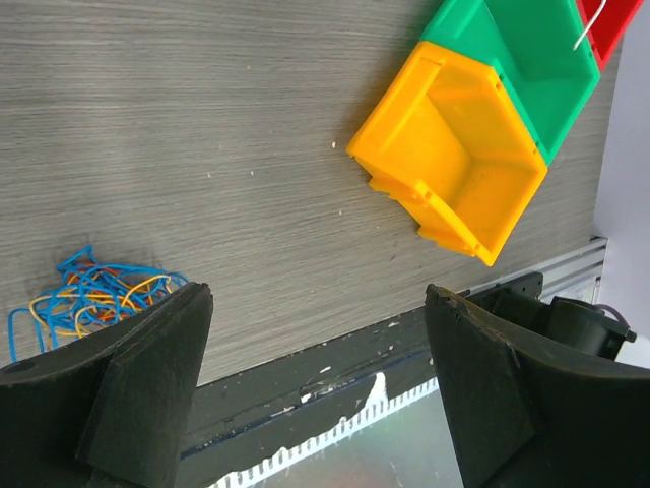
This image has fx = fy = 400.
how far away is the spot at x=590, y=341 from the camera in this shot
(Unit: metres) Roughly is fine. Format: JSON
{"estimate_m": 0.42}
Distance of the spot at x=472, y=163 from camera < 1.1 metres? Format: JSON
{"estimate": true}
